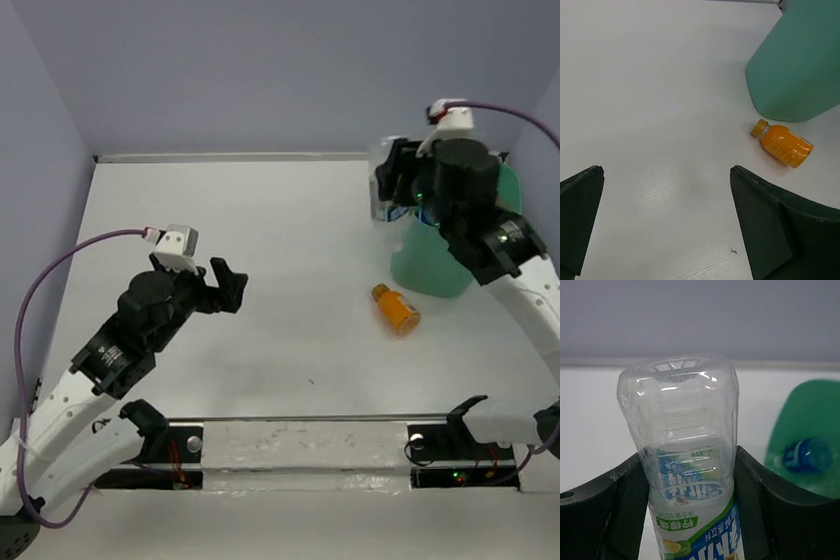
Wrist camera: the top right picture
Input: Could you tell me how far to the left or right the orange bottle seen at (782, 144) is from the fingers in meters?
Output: right: 0.222
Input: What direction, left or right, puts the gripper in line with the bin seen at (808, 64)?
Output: right
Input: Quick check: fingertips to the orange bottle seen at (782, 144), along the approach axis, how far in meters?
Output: 0.203
